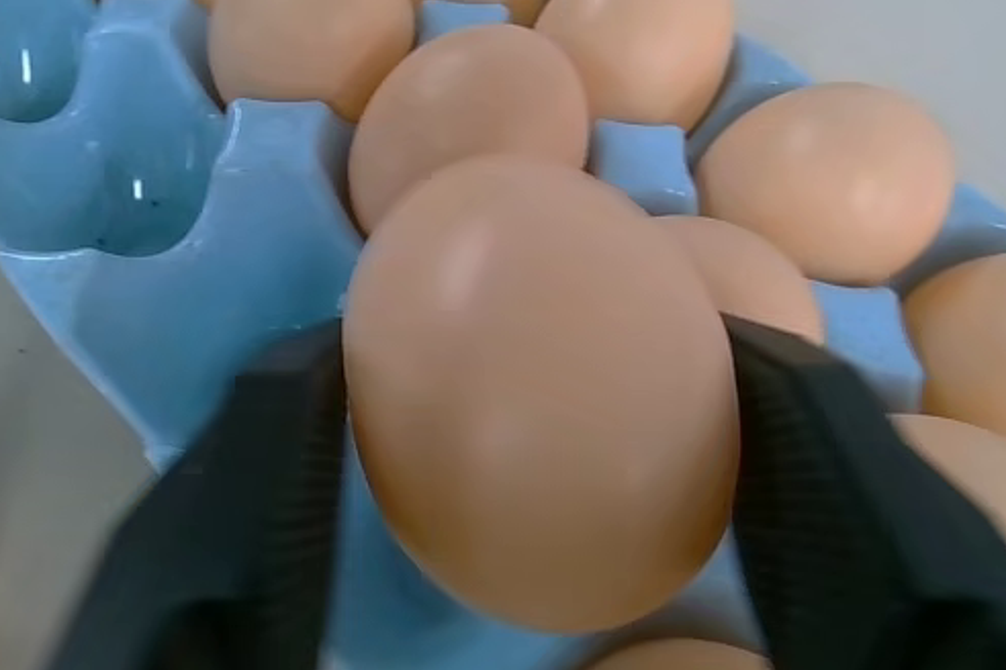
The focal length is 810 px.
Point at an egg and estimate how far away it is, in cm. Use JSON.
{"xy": [540, 364], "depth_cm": 7.7}
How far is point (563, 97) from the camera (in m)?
0.14
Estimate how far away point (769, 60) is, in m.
0.17
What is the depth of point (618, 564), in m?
0.08
